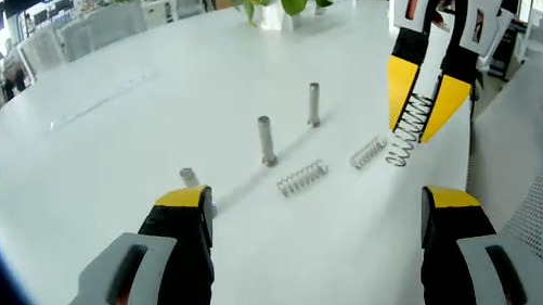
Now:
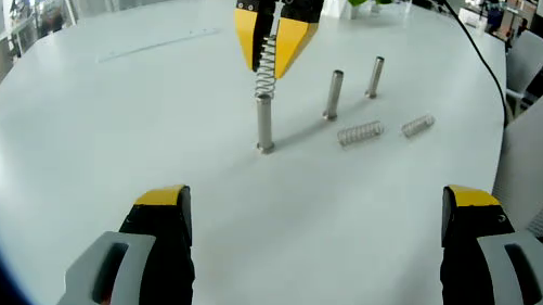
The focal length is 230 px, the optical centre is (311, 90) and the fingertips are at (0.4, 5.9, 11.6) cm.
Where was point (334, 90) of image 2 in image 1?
[265, 136]
